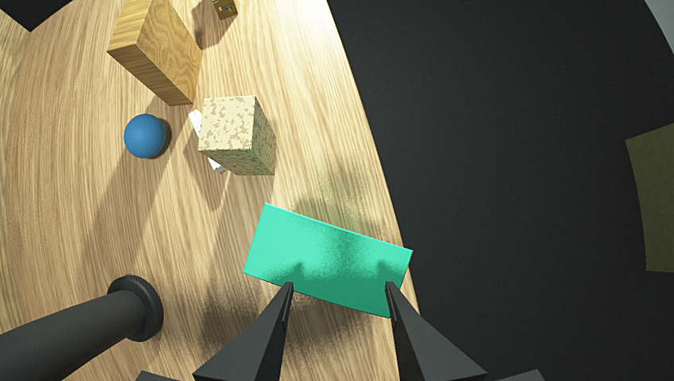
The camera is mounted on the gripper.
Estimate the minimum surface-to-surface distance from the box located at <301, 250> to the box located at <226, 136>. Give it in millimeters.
50

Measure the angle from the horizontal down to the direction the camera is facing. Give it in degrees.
82

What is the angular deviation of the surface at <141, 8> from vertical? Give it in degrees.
90

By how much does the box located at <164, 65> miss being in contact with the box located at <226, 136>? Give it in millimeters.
87

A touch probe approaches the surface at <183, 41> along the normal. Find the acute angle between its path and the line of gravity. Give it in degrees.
90

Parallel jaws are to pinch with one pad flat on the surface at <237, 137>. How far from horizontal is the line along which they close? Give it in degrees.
90

